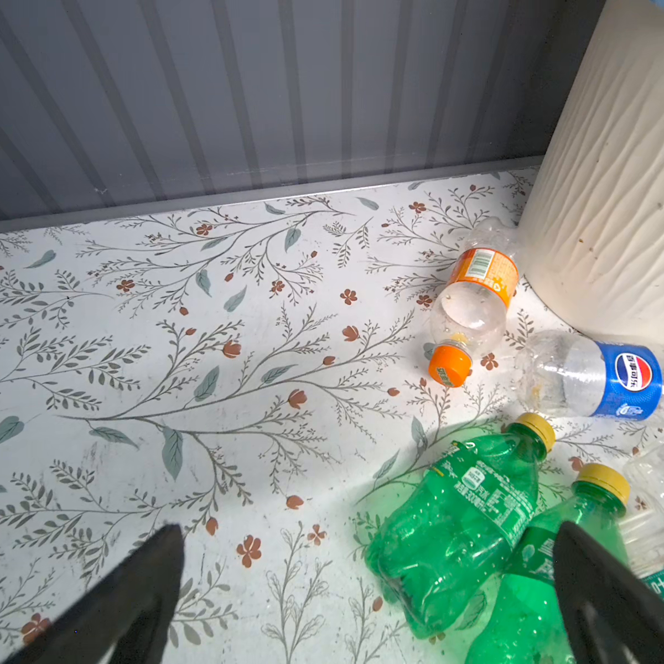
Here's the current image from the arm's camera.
Between the orange cap at x=452, y=365 and the orange-label bottle at x=485, y=266, which object is the farther one from the gripper's fingertips? -> The orange-label bottle.
Quick one: in the image, is the green bottle at x=445, y=540 down or up from the orange-label bottle at x=485, y=266? -> Down.
Gripper needs clearance from the green bottle at x=445, y=540. Right or left? -> Left.
Along the gripper's pointing axis, does a displacement of 7 inches bring the fingertips beyond the plane level with the green bottle at x=445, y=540? Answer yes or no. -> Yes.
